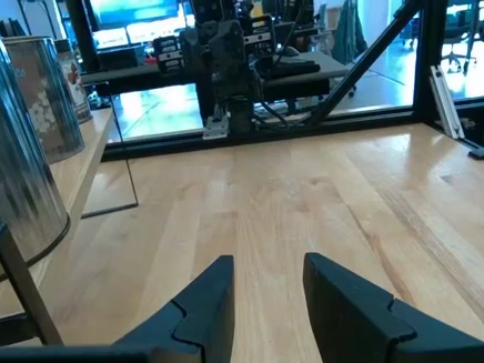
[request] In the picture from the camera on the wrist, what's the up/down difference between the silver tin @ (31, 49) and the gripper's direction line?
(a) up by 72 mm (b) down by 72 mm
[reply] (a) up by 72 mm
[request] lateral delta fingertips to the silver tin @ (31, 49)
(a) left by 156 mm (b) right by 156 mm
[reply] (a) left by 156 mm
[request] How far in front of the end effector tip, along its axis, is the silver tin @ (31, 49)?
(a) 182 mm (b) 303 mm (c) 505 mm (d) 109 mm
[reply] (a) 182 mm
